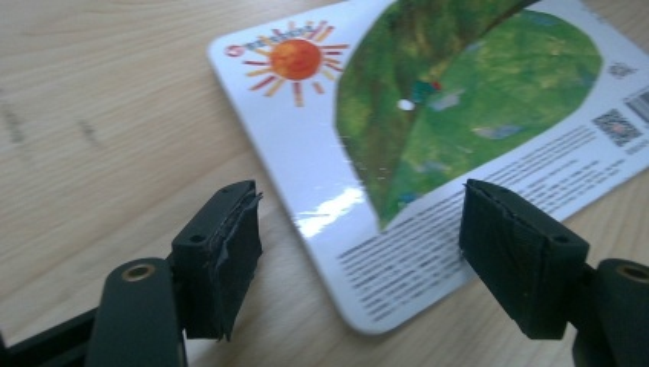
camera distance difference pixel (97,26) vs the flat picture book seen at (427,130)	0.022 m.
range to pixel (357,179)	0.119 m.
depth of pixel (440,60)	0.146 m.
